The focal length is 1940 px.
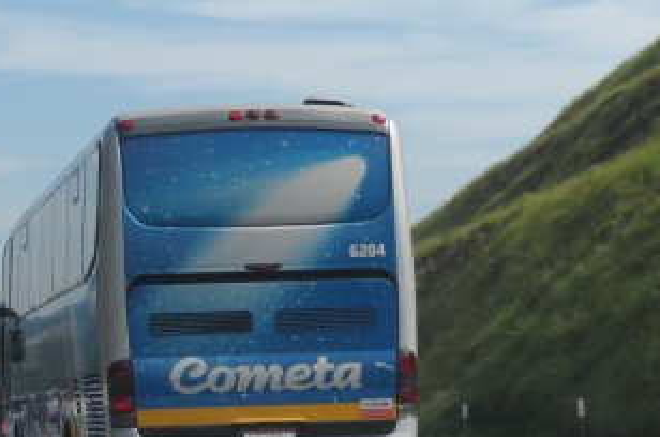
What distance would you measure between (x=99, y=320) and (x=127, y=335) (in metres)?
0.31

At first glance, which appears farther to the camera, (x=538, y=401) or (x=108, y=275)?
(x=538, y=401)

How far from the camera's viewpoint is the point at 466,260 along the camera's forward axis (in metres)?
65.0

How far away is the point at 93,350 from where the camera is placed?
1700 cm

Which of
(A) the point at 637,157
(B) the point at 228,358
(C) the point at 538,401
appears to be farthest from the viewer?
(A) the point at 637,157

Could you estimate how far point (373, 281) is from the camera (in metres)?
16.8

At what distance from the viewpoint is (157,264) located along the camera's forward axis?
16396 millimetres

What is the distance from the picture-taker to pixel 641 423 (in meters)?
39.4

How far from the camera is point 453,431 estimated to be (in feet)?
163

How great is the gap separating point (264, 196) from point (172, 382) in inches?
70.7

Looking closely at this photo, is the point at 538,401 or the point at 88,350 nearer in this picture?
the point at 88,350

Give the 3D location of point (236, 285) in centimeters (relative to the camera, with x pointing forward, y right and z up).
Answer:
(1648, -79, -57)

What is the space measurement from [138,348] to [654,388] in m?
25.9

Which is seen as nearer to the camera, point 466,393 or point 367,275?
point 367,275

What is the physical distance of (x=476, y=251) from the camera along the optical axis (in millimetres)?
64783

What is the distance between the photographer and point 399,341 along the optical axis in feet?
55.0

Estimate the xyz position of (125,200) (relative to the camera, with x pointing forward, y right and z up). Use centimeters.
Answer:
(1657, -175, 16)

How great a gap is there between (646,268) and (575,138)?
2394cm

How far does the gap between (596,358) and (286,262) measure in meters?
29.9

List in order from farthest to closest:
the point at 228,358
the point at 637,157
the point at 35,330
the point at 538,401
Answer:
the point at 637,157 → the point at 538,401 → the point at 35,330 → the point at 228,358

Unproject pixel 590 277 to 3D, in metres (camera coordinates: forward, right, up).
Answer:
(51.06, 6.78, -1.54)

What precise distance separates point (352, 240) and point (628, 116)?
51.5 metres

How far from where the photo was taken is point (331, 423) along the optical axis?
16.5 m
